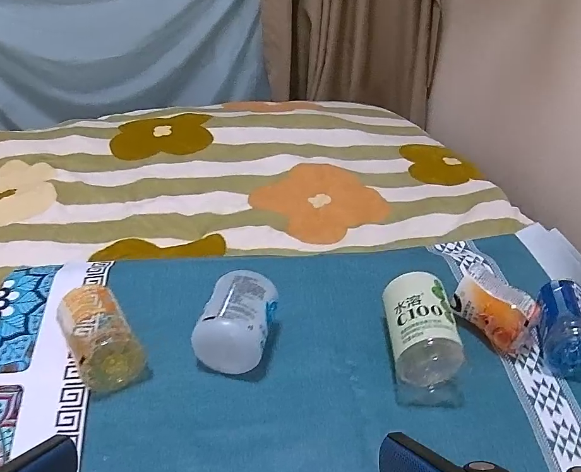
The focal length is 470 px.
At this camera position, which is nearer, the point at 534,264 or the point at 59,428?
the point at 59,428

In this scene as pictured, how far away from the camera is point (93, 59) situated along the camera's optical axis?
1442 mm

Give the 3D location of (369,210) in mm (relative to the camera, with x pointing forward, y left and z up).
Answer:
(940, -159, 53)

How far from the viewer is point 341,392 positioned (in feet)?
1.263

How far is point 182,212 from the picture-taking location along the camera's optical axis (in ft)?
3.017

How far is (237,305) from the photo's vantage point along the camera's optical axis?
0.378 metres

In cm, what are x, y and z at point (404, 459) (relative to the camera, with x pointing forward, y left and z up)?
(11.7, -3.3, -6.0)

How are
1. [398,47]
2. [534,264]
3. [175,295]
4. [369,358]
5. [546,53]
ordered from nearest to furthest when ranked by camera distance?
1. [369,358]
2. [175,295]
3. [534,264]
4. [546,53]
5. [398,47]

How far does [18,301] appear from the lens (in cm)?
43.9

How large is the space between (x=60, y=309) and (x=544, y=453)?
0.450 meters

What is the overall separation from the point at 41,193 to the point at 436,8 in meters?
1.196

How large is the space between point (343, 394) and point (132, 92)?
1.455 meters

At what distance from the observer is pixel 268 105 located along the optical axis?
1362mm

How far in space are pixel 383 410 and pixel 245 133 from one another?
3.009 ft

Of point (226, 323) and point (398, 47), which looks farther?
point (398, 47)

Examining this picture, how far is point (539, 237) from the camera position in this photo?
22.61 inches

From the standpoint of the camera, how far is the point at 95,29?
1384 millimetres

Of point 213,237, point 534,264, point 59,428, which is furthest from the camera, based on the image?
point 213,237

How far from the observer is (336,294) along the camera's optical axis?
486mm

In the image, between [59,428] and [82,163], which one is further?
[82,163]

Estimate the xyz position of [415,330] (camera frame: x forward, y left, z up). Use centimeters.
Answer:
(37.6, -10.4, -7.4)

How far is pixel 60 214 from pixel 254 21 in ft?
3.213

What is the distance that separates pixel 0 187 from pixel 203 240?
57.7 cm
